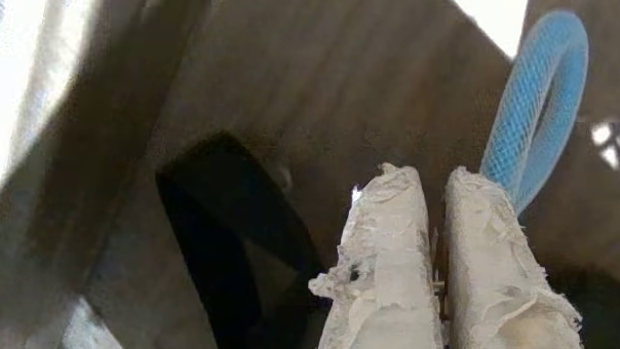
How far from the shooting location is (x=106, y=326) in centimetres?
34.0

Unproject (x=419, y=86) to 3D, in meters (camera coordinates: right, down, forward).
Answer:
(0.036, -0.028, 0.217)

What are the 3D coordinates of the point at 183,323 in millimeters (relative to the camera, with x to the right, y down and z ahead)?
(-59, 71, 314)

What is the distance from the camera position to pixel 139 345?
0.334 metres

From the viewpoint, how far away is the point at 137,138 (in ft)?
0.894

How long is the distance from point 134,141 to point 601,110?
17.5 centimetres

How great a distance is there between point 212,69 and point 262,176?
0.043m

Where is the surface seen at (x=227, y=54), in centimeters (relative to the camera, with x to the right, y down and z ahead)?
(-2.9, -4.2, 24.6)

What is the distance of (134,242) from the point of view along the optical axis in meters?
0.306

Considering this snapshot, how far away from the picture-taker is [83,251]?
1.015 feet

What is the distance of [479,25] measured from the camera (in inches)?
7.96

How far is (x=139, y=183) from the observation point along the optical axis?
290 mm

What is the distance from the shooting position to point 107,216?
301 millimetres

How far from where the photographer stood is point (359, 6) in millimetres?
217
